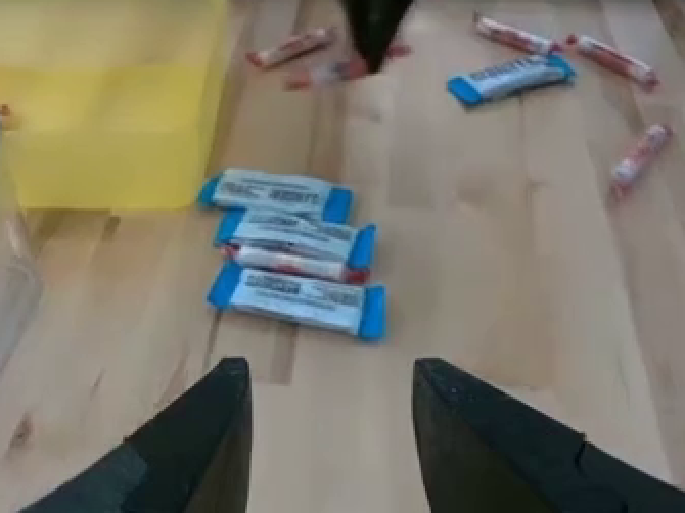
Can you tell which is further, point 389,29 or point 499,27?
point 499,27

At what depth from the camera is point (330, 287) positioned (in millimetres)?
366

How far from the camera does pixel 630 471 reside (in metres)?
0.07

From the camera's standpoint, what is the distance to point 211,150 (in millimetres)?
453

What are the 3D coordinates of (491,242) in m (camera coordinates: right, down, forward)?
(0.087, -0.008, 0.406)

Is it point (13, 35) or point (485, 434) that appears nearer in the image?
point (485, 434)

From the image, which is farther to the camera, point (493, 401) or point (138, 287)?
point (138, 287)

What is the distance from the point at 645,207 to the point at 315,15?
0.32 m

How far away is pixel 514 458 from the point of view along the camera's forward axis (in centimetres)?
7.3

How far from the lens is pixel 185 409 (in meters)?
0.08

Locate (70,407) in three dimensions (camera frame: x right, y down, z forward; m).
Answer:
(-0.137, 0.076, 0.319)

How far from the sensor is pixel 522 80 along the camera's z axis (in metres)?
0.51

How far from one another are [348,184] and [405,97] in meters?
0.11

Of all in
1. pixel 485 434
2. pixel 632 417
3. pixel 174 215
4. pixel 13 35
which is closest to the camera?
pixel 485 434

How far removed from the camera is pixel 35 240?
396 millimetres

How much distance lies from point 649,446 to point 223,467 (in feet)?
0.97

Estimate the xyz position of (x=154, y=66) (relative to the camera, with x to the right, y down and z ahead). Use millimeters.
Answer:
(-153, -154, 525)

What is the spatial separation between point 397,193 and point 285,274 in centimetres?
10.5

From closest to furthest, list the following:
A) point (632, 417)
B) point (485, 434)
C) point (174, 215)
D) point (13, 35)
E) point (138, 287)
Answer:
point (485, 434), point (632, 417), point (138, 287), point (174, 215), point (13, 35)

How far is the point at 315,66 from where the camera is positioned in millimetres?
529

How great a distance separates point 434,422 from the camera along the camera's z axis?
0.10 metres

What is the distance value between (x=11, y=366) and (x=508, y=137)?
350 mm

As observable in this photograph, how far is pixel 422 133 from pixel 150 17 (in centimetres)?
23.4
